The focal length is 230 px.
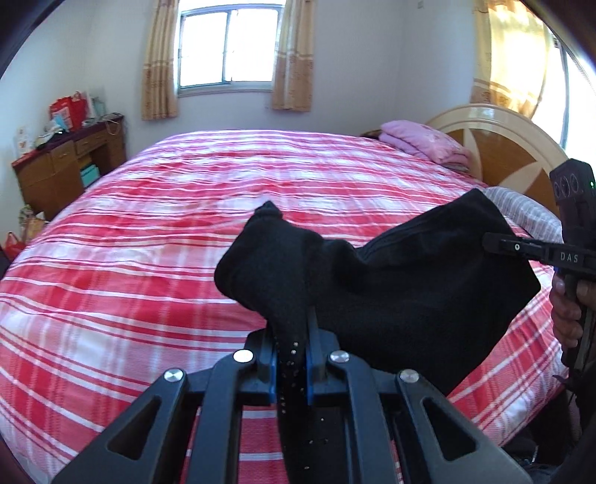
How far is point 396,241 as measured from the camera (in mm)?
167

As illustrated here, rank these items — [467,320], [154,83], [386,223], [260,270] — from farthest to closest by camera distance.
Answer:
[154,83] > [386,223] > [467,320] > [260,270]

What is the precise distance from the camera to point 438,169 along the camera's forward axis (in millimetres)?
928

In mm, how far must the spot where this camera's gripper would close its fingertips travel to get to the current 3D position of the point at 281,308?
28

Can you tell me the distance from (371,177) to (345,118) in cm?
179.5

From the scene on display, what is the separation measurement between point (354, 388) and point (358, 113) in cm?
249.8

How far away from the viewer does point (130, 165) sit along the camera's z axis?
2.012ft

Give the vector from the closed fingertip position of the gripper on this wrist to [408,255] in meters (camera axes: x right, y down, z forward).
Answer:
(0.093, -0.033, 0.033)

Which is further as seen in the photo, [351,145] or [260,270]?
[351,145]

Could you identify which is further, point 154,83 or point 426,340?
point 154,83

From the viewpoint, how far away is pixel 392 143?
1282 millimetres

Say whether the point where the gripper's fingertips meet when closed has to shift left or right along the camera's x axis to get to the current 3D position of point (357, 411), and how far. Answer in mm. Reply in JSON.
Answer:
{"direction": "right", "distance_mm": 20}

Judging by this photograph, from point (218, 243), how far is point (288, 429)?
285 mm

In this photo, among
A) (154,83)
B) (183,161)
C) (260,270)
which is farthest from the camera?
(154,83)

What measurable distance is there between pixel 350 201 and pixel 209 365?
0.424 m

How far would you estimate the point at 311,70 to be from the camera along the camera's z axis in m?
1.600

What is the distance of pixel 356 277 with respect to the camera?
0.472 feet

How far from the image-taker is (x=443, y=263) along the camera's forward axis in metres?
0.164

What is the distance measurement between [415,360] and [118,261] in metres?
0.364

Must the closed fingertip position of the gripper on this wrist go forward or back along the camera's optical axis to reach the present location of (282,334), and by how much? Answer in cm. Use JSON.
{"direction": "back", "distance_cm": 3.3}

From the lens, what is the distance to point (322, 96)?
6.003ft

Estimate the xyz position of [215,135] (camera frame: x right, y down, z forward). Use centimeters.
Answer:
(-40.7, -63.8, 106.3)

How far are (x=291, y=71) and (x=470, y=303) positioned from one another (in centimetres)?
217.9

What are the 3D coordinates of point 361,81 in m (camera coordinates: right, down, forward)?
(0.716, -1.739, 1.738)

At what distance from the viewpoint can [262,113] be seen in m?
1.891

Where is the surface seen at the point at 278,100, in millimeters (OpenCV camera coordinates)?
(-111, -1399, 1744)

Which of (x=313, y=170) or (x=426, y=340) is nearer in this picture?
(x=426, y=340)
